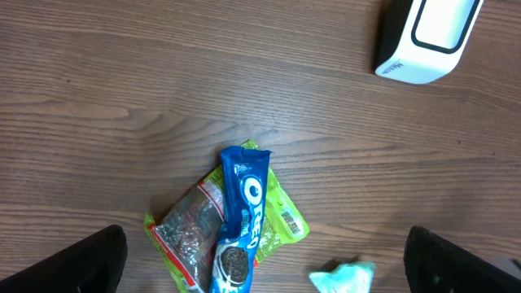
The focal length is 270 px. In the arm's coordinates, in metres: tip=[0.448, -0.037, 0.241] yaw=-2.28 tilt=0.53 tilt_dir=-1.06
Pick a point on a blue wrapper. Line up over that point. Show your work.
Blue wrapper: pixel (245, 162)
Where the gripper would land: (224, 184)
Gap right in the image ≈ 0.022 m
Gap up in the image ≈ 0.024 m
Image right, in the arm's axes = (cos(yaw), sin(yaw)) = (cos(-2.28), sin(-2.28)) = (-0.651, -0.759)
Image up, in the arm's axes = (-sin(yaw), cos(yaw)) = (0.759, -0.651)
Move = gap right × image right + gap up × image up = 0.022 × (-0.651, -0.759) + 0.024 × (0.759, -0.651) = (0.004, -0.032) m
Goal = tip + move = (0.448, -0.037) + (0.004, -0.032) = (0.452, -0.069) m
Length of the move = √(0.004² + (-0.032)²) = 0.032 m
Lined up before the move (within 0.02 m)? 0.032 ≥ 0.02, so no
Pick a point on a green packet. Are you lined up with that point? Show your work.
Green packet: pixel (183, 237)
Where the gripper would land: (224, 184)
Gap right in the image ≈ -0.043 m
Gap up in the image ≈ -0.061 m
Image right, in the arm's axes = (cos(yaw), sin(yaw)) = (cos(-2.28), sin(-2.28)) = (-0.651, -0.759)
Image up, in the arm's axes = (-sin(yaw), cos(yaw)) = (0.759, -0.651)
Move = gap right × image right + gap up × image up = -0.043 × (-0.651, -0.759) + (-0.061) × (0.759, -0.651) = (-0.018, 0.072) m
Goal = tip + move = (0.448, -0.037) + (-0.018, 0.072) = (0.430, 0.035) m
Length of the move = √((-0.018)² + 0.072²) = 0.074 m
Lined up (within 0.02 m)? 0.074 ≥ 0.02, so no
